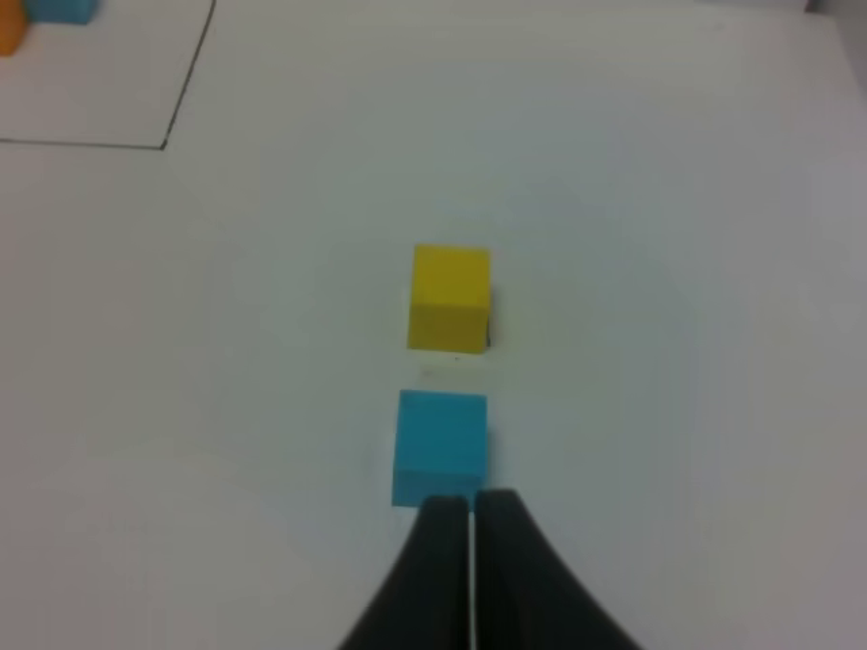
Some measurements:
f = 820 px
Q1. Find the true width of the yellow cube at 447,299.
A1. 40mm

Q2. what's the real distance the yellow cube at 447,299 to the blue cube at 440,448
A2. 82mm

